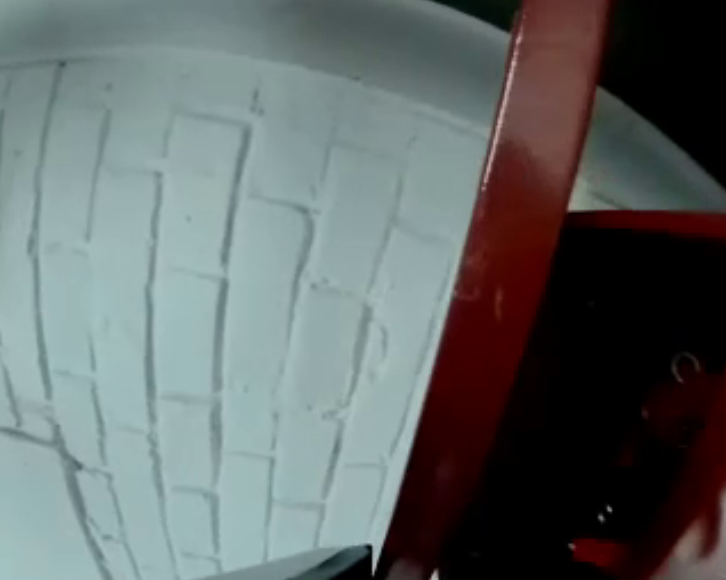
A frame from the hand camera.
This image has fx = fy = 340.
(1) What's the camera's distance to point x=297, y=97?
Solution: I'd estimate 271mm.
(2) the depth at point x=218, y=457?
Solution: 323mm from the camera.
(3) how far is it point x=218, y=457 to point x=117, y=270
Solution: 205mm or so.
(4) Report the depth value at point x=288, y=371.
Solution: Approximately 313mm.
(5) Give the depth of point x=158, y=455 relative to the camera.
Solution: Estimated at 321mm.
